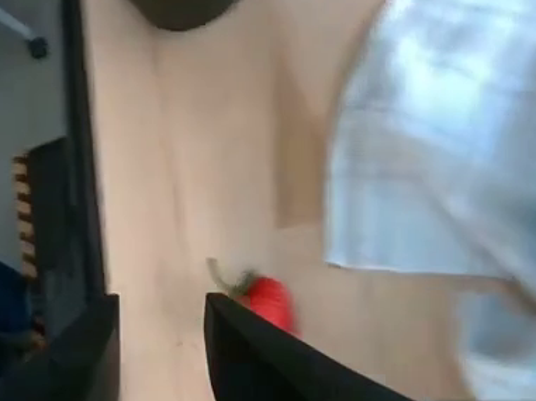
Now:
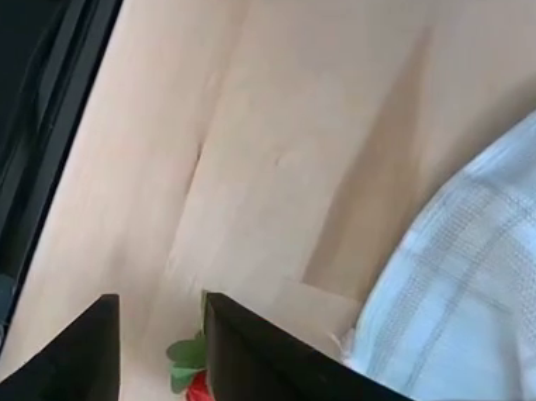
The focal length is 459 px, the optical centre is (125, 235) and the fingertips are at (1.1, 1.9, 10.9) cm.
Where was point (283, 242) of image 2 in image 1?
[254, 211]
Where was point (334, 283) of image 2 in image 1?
[299, 218]
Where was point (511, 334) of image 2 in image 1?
[430, 189]
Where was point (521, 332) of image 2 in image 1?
[438, 188]
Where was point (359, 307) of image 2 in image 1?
[325, 224]
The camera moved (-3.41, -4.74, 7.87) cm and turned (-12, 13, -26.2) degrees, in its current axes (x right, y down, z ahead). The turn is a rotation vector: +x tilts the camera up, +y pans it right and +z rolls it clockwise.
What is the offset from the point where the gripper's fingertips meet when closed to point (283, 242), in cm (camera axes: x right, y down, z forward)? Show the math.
In image 1: (254, 211)
Lens distortion: small
With the camera's turn undone = (254, 211) rotated by (12, -13, 26.2) degrees = (170, 154)
Shift in x = 170 - 283 = -113 px
Pixels from centre = 170 - 125 = 45 px
Depth = (focal length * move right - pixels from centre * move ahead) / shift = (459 * (-3.41) - 45 * 7.87) / (-113) = (-1565.19 - 354.15) / (-113) = -1919.34 / (-113) = 17.0 cm
Right of the camera = (x - centre x) * depth / focal length = (283 - 125) * 17.0 / 459 = 5.9 cm
Down from the camera = (y - centre y) * depth / focal length = (242 - 235) * 17.0 / 459 = 0.3 cm
Offset = (right, down, depth) - fingertips = (5.9, 0.3, 17.0) - (1.1, 1.9, 10.9) = (4.8, -1.6, 6.1) cm
Is that point where the fingertips would close? no
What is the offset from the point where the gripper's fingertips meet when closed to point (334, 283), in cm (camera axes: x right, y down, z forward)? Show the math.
In image 1: (299, 218)
Lens distortion: small
With the camera's turn undone = (299, 218) rotated by (12, -13, 26.2) degrees = (203, 180)
Shift in x = 203 - 334 = -131 px
Pixels from centre = 203 - 125 = 78 px
Depth = (focal length * move right - pixels from centre * move ahead) / shift = (459 * (-3.41) - 78 * 7.87) / (-131) = (-1565.19 - 613.86) / (-131) = -2179.05 / (-131) = 16.6 cm
Right of the camera = (x - centre x) * depth / focal length = (334 - 125) * 16.6 / 459 = 7.6 cm
Down from the camera = (y - centre y) * depth / focal length = (283 - 235) * 16.6 / 459 = 1.7 cm
Offset = (right, down, depth) - fingertips = (7.6, 1.7, 16.6) - (1.1, 1.9, 10.9) = (6.5, -0.2, 5.7) cm
Is that point where the fingertips would close? no
